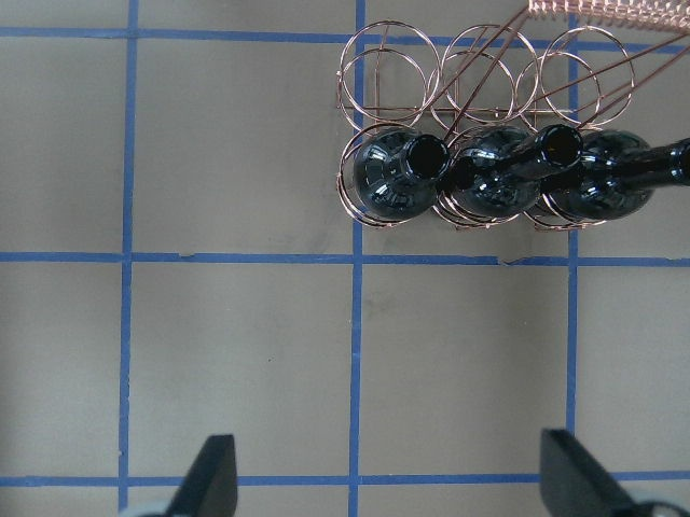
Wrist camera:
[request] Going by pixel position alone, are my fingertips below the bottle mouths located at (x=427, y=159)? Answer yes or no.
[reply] Yes
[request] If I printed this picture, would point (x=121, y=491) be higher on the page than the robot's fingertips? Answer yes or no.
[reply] No
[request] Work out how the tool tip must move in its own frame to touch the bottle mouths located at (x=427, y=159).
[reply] Right by 3.4 centimetres; up by 10.0 centimetres; forward by 13.9 centimetres
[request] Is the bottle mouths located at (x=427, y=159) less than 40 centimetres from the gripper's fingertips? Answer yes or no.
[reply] Yes
